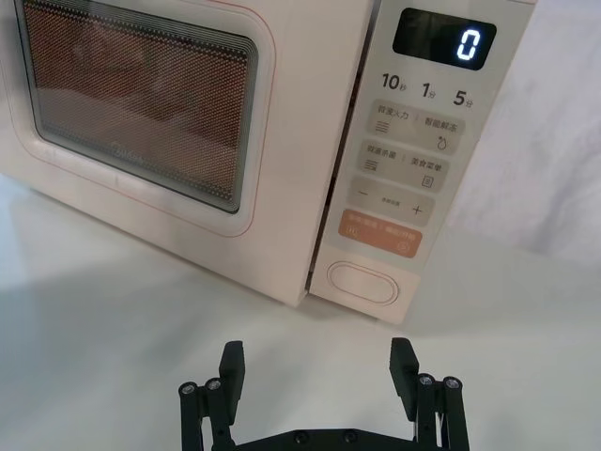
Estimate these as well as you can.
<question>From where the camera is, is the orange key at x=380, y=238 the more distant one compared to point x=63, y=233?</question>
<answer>No</answer>
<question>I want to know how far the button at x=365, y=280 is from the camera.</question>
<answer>It's roughly 29.2 cm from the lens.</answer>
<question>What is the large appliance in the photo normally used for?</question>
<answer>Heating or cooking food</answer>
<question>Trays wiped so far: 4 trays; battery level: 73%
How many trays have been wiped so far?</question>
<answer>4 trays</answer>
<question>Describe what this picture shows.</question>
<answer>A pale microwave with a control panel on its right side sits tilted in view on a white surface, with a black two-fingered gripper at the bottom edge.</answer>
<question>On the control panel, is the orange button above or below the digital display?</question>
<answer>Below the display</answer>
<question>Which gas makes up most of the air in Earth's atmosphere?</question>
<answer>Nitrogen</answer>
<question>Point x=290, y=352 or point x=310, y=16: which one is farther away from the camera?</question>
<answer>I think point x=290, y=352.</answer>
